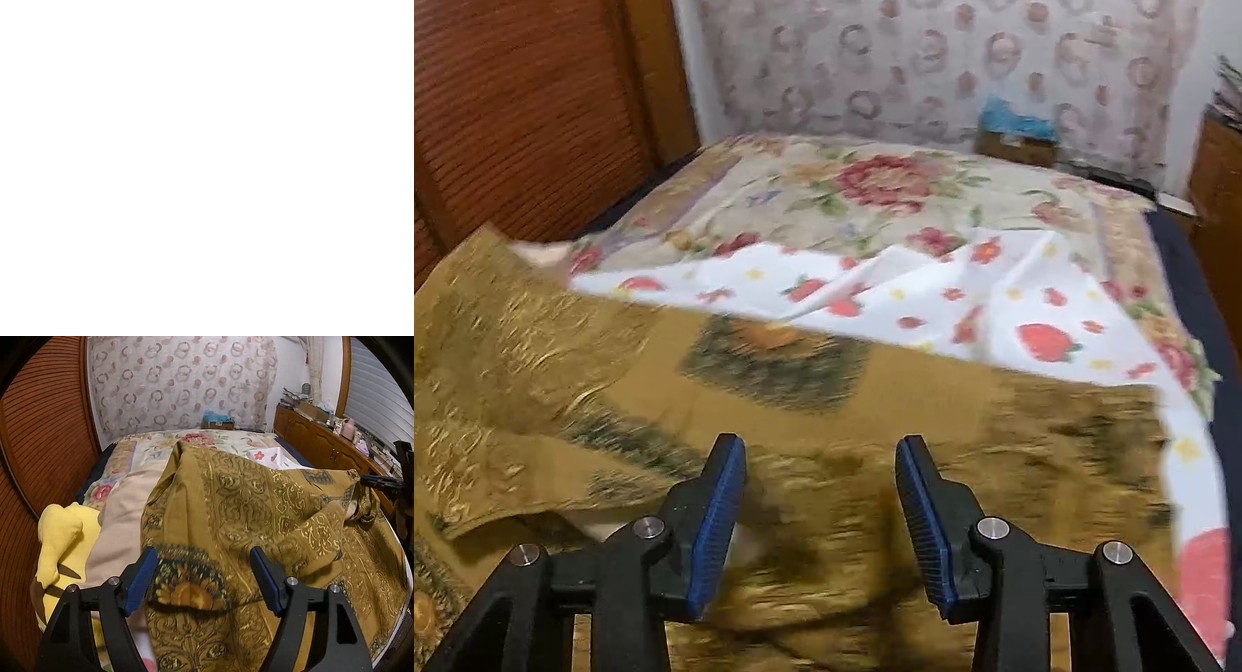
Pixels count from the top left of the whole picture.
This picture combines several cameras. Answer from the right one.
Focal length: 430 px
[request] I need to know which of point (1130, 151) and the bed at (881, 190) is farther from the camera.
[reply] Point (1130, 151).
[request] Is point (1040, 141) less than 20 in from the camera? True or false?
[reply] False.
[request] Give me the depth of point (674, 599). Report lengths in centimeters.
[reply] Approx. 6.2 cm.
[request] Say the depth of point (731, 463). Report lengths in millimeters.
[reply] Approx. 105 mm.
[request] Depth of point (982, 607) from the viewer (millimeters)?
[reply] Approx. 64 mm.
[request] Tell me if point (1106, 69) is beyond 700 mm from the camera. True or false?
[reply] True.
